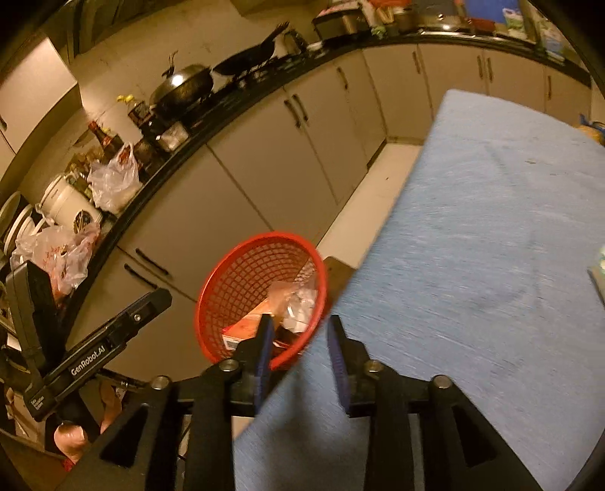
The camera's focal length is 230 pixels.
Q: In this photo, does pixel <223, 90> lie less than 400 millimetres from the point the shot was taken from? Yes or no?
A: no
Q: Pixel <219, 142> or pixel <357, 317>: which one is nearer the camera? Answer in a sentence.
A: Weighing pixel <219, 142> against pixel <357, 317> for camera distance, the nearer is pixel <357, 317>.
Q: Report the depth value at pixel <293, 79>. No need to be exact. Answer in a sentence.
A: From where the picture was taken, pixel <293, 79> is about 712 millimetres away.
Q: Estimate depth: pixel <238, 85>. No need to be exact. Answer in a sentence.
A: The distance from the camera to pixel <238, 85> is 708 millimetres.
